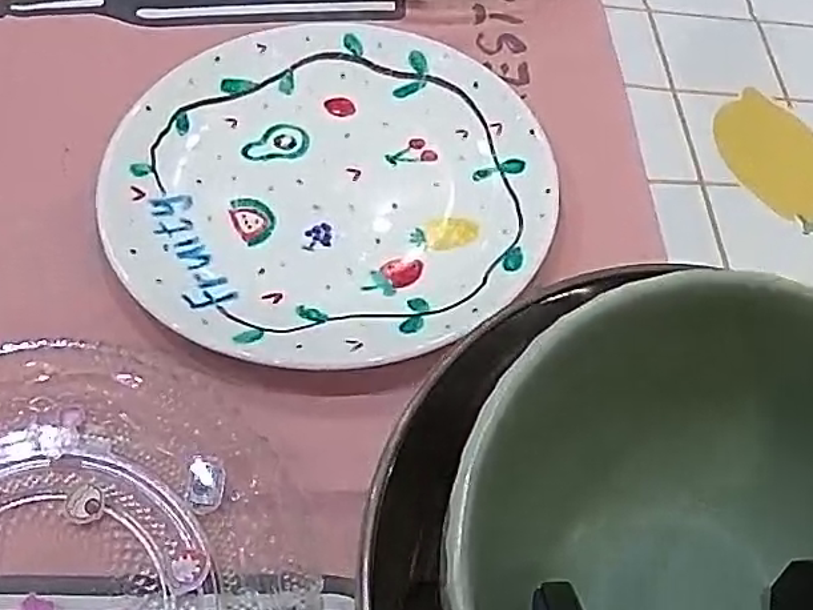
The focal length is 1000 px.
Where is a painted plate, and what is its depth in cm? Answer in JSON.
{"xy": [330, 197], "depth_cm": 31.9}
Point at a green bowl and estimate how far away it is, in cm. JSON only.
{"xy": [733, 477], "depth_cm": 18.1}
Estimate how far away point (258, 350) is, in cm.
27.6
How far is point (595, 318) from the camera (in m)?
0.152
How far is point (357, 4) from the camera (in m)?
0.378
